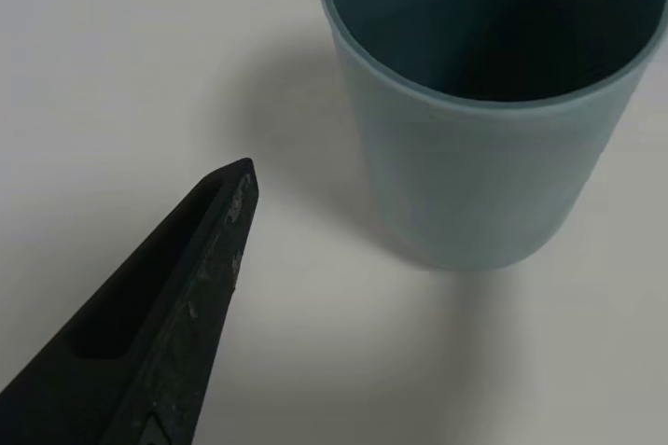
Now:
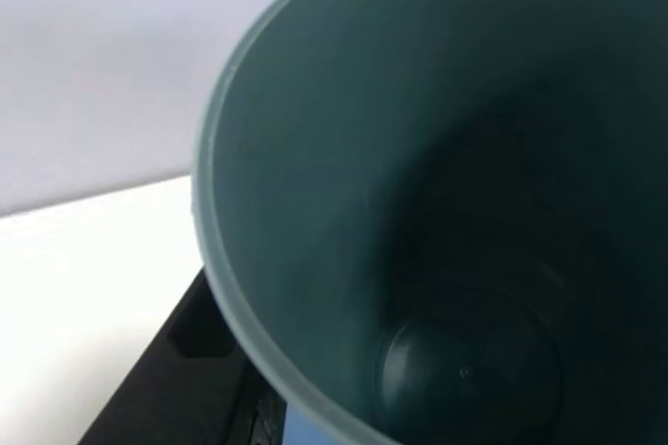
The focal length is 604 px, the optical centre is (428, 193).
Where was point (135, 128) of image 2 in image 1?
out of view
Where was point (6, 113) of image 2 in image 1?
out of view
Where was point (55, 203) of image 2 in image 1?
out of view
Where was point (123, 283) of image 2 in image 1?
out of view
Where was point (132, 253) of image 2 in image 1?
out of view
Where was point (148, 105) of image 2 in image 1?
out of view
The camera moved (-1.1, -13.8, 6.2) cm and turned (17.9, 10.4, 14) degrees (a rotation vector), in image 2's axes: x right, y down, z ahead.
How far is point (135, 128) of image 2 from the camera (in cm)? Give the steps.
Match in image 1: out of view, so can't triangulate
Depth by eye ≈ 32.3 cm
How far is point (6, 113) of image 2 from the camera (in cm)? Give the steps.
Match in image 1: out of view, so can't triangulate
Depth by eye ≈ 29.3 cm
